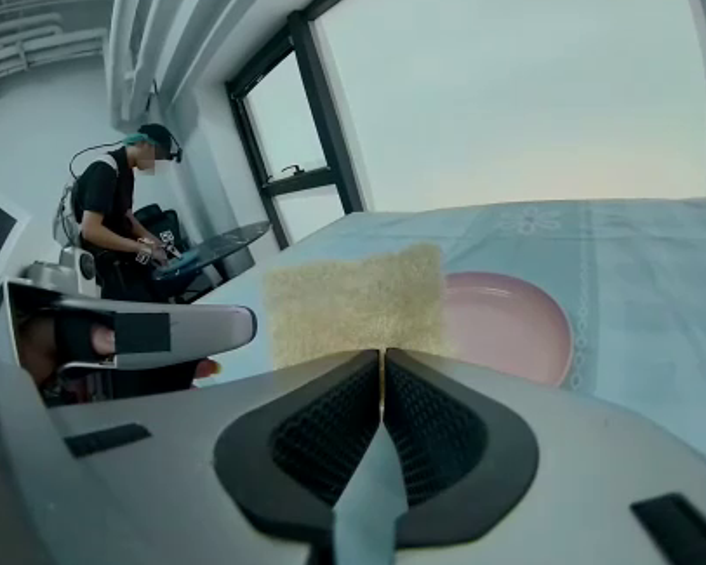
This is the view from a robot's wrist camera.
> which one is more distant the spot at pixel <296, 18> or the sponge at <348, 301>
spot at pixel <296, 18>
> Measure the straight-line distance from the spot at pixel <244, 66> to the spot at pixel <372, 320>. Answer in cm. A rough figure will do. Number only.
206
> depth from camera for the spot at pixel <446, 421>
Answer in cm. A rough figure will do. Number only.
8
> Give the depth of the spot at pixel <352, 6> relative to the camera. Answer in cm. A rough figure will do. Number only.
79
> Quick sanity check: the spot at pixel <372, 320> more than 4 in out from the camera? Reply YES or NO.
YES.
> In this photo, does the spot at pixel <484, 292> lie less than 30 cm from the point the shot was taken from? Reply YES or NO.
NO.
